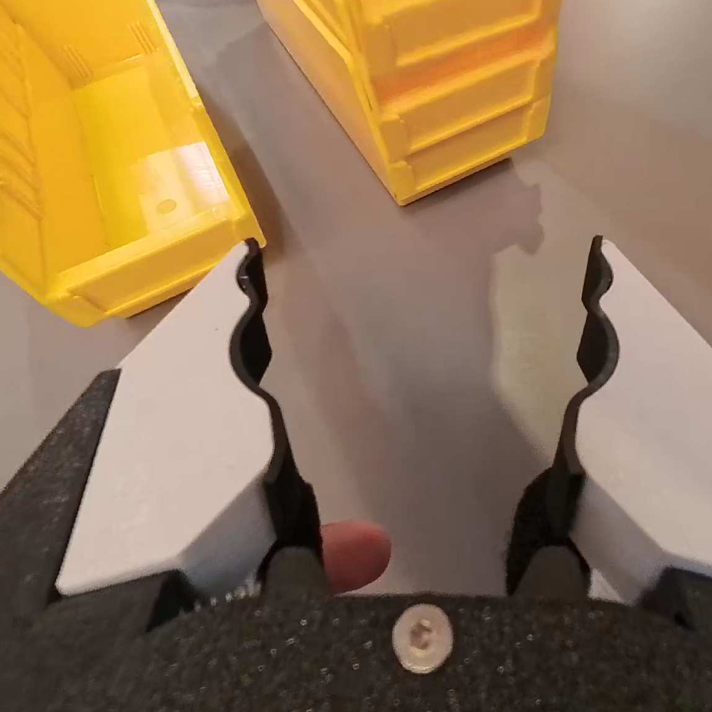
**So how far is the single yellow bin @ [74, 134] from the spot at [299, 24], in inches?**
Straight line: 7.8 inches.

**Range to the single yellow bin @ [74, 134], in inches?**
Close to 14.4 inches.

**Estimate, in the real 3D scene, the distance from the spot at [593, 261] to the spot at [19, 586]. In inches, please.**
About 4.7 inches apart.

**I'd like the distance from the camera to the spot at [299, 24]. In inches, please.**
Around 10.0 inches.

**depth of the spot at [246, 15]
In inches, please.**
Roughly 16.8 inches from the viewpoint.

